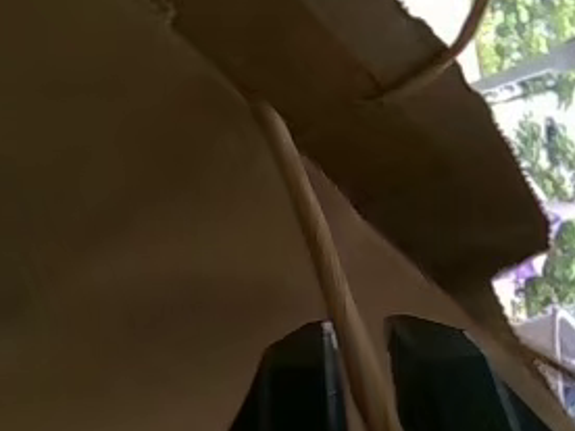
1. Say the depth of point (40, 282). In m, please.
0.094 meters
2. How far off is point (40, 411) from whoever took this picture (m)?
0.119 meters
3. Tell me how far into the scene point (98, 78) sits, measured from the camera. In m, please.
0.075 meters
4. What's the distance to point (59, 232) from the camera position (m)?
0.088 meters
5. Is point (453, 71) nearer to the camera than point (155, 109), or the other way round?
point (155, 109)
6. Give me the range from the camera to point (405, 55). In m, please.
0.160 meters
